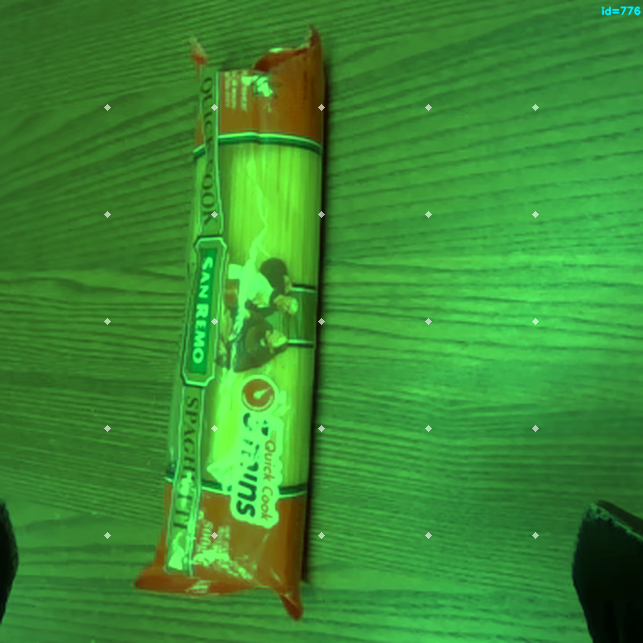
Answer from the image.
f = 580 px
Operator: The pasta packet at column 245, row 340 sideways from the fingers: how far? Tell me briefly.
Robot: Just about 1.0 inches to the left.
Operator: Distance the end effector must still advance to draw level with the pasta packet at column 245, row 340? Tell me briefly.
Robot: Around 7.7 inches to go.
